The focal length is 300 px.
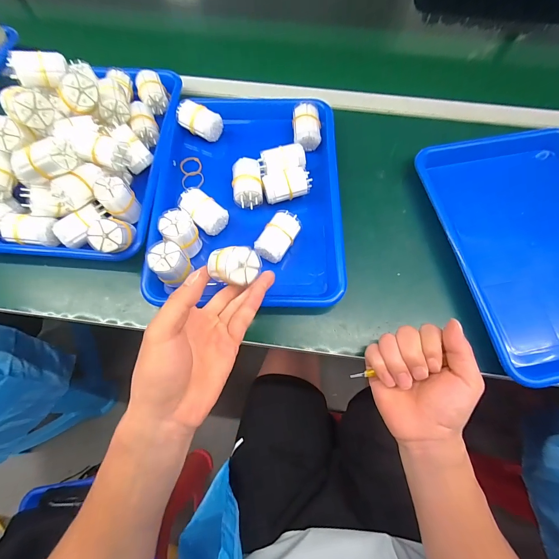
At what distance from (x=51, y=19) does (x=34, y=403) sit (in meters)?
1.748

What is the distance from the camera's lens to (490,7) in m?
0.673

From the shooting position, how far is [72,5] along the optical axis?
1.438 m

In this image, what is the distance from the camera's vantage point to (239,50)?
177.3 cm

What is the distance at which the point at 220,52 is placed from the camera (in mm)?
1771

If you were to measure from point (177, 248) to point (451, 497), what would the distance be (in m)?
0.376

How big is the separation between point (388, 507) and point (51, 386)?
2.440 feet

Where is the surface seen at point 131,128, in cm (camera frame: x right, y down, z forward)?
(-21.0, -21.3, 42.3)

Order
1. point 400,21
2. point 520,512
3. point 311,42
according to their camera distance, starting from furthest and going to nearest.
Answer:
point 311,42 > point 400,21 > point 520,512

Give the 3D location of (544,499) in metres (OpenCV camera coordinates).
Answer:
(0.512, 0.425, 0.579)

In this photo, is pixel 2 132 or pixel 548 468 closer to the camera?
pixel 2 132

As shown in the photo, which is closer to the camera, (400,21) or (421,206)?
(421,206)

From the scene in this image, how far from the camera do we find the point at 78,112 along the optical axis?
39.2 centimetres

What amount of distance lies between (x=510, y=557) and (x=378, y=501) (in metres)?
0.173

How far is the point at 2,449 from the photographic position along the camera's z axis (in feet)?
2.191

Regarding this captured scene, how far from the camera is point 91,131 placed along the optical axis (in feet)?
1.316

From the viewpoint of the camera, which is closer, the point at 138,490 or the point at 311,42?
the point at 138,490

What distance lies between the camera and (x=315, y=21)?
1.647 m

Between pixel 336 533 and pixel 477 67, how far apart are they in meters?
1.723

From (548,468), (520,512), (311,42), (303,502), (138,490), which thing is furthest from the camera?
(311,42)

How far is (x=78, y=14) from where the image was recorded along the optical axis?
1.464 meters

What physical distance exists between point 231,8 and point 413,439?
7.374 feet

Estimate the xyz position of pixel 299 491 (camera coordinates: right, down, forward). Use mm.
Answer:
(28, 302, 428)
